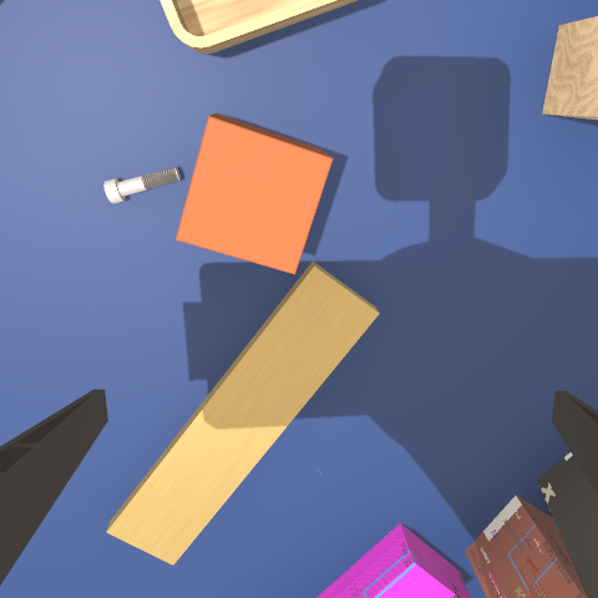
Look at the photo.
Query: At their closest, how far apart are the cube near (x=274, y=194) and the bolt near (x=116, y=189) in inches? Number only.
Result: 0.2
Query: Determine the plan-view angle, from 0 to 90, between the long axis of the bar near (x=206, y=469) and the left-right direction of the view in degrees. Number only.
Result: 53
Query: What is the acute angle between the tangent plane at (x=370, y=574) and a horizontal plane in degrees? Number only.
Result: 90
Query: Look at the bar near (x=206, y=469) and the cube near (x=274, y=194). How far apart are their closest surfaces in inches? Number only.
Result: 0.4
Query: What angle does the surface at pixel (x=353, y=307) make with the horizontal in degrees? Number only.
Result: 0
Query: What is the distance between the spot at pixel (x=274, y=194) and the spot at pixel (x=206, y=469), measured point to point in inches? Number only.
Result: 4.7
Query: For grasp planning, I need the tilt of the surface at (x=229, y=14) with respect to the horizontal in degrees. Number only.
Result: 0
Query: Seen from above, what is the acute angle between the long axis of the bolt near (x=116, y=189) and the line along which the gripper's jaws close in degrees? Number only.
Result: 15
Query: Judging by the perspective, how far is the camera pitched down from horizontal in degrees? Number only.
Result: 71
